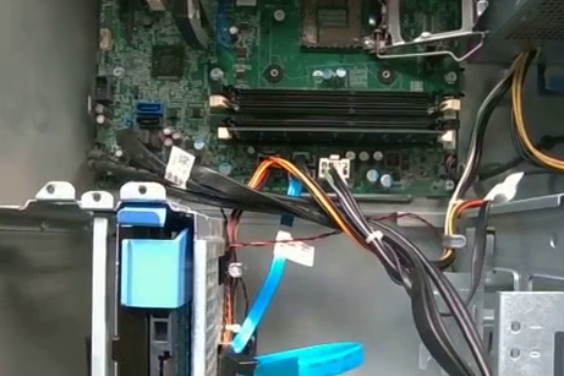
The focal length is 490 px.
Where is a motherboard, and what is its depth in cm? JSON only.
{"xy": [240, 59], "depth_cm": 32.5}
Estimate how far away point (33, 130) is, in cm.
25.2
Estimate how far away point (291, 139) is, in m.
0.308
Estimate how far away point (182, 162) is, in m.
0.254
